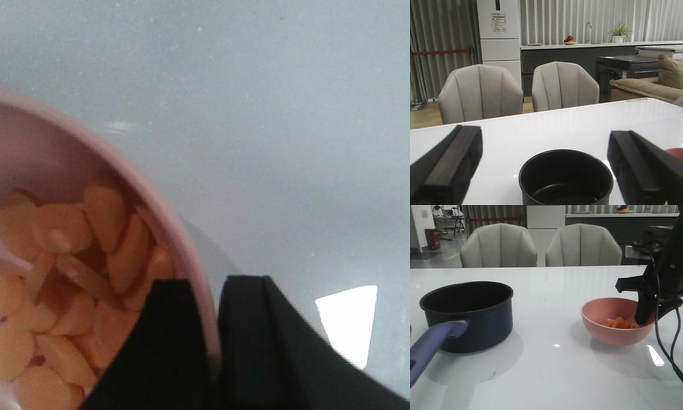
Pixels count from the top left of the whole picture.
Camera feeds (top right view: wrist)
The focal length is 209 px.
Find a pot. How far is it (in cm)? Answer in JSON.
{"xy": [566, 177], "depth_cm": 46.6}
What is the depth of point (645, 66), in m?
2.10
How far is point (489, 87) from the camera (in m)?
1.33
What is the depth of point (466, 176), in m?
0.09
